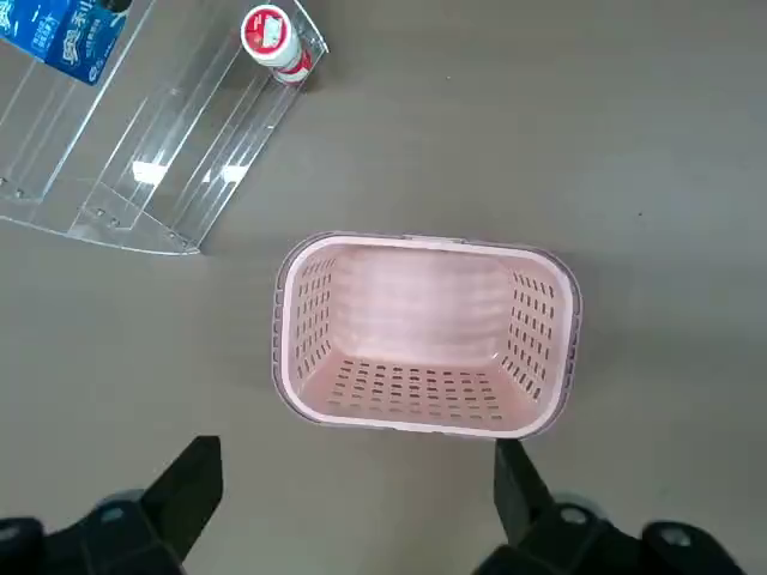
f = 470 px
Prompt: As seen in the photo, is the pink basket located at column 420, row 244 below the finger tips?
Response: No.

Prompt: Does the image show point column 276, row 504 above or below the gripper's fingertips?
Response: Below.

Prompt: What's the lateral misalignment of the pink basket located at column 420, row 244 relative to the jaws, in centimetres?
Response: Right by 3.6 centimetres.

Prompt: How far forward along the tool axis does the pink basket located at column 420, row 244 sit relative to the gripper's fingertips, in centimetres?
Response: 30.7 centimetres.

